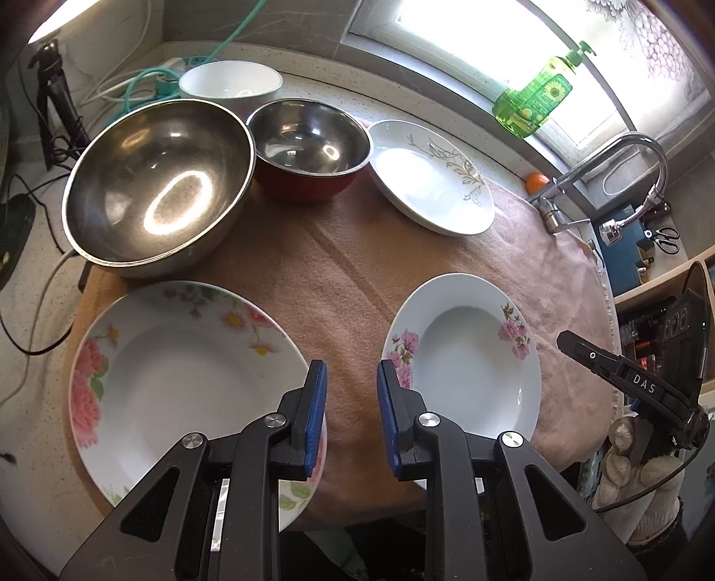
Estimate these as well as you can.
Could you figure out which of pixel (302,327) and pixel (217,353) is farther away?
Answer: pixel (302,327)
Guess how far pixel (365,482) is from the lens. Round it.
Answer: 18 centimeters
Camera-to-pixel (439,79) range? Round it.
Answer: 39 centimeters
i need the depth for pixel (171,149)
Round it.
Answer: 16 centimeters
